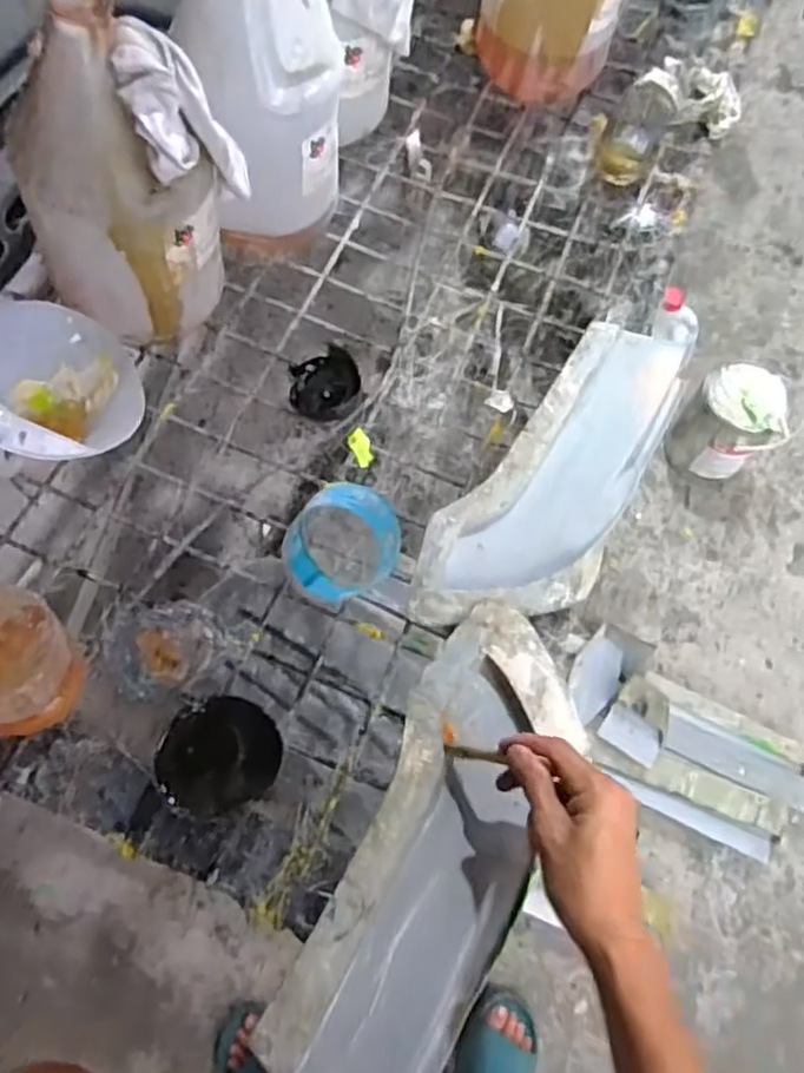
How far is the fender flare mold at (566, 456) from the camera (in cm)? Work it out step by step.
Endpoints: (592, 323), (449, 626)
True span ≈ 30.7 cm
Apparent span = √((592 − 449)² + (626 − 323)²) = 335 px
Focal length ≈ 750 px
Depth = focal length × true span ÷ apparent span = 750 × 30.7 ÷ 335 = 68.7 cm
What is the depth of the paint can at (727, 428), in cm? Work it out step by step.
Endpoints: (666, 436), (790, 435)
True span ≈ 24.4 cm
Apparent span = √((790 − 666)² + (436 − 435)²) = 124 px
Depth = focal length × true span ÷ apparent span = 750 × 24.4 ÷ 124 = 147.6 cm
